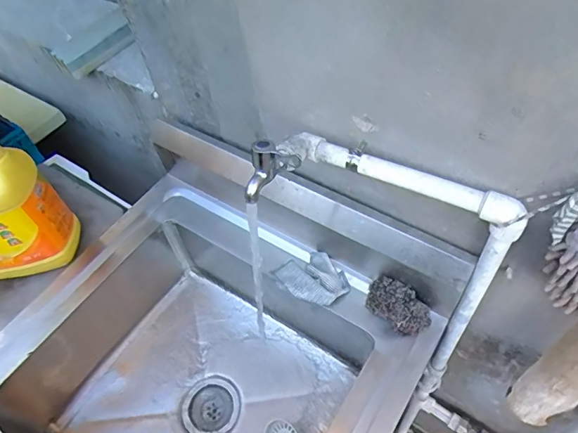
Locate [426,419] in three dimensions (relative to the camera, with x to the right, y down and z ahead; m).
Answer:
(0.368, 0.545, 1.183)

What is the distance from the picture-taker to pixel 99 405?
0.81 metres

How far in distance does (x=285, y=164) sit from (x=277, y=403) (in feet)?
1.57

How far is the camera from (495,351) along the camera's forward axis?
73.6cm

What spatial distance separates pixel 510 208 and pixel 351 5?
0.27 meters

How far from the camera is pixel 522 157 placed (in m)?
0.46

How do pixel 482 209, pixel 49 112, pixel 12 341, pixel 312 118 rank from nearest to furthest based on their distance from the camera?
pixel 482 209
pixel 312 118
pixel 12 341
pixel 49 112

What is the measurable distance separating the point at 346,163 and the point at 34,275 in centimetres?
58.5

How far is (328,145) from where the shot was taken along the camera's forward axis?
0.57 m

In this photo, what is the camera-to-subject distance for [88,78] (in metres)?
0.92

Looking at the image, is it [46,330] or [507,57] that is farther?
[46,330]

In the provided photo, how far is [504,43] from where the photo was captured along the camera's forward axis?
15.48 inches

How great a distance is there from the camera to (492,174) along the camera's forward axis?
49.4cm

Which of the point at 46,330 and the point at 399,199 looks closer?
the point at 399,199

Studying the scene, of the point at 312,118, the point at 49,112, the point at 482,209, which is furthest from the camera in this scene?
the point at 49,112

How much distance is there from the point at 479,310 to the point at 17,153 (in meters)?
0.72

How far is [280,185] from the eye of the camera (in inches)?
27.47

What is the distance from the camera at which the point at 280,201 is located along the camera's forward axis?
70.8 centimetres

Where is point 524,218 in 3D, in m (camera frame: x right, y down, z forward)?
(0.252, 0.003, 0.472)

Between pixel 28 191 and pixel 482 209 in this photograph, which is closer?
pixel 482 209

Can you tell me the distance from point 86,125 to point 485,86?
1.00m

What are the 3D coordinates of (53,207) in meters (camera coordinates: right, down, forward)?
(-0.390, -0.016, 0.733)

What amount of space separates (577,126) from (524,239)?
0.18 meters
